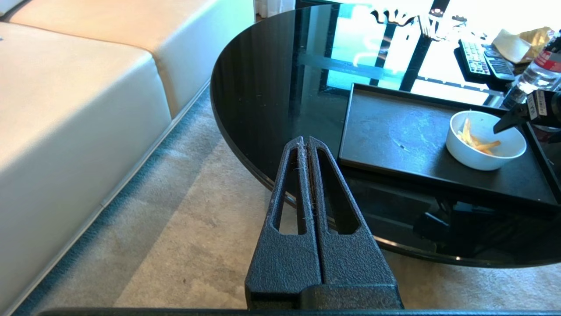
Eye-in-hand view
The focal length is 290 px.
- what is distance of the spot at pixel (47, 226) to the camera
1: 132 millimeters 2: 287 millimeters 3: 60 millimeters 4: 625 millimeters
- 4
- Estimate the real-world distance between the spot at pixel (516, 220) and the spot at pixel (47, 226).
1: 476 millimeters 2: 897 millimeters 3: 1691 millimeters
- 2
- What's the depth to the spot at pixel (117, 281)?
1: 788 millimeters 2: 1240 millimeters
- 1
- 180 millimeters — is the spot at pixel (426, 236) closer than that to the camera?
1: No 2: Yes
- 1
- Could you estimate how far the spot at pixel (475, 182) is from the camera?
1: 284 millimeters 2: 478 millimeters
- 2
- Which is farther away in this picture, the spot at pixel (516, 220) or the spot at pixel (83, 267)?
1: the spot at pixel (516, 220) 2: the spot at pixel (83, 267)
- 2
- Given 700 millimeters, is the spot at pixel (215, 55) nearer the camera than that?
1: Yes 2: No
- 2
